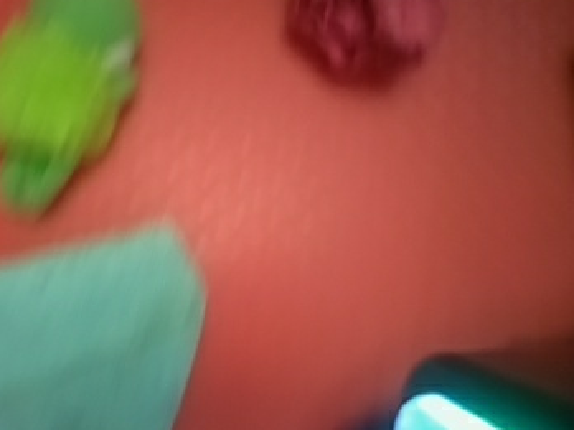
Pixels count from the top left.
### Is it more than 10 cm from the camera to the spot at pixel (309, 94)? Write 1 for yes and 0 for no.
1

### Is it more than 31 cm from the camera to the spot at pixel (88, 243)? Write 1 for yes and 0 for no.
0

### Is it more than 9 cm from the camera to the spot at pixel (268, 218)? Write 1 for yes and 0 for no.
1

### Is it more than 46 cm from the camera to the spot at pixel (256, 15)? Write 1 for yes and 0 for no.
0

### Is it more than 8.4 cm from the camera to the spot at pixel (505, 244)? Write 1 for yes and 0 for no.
1

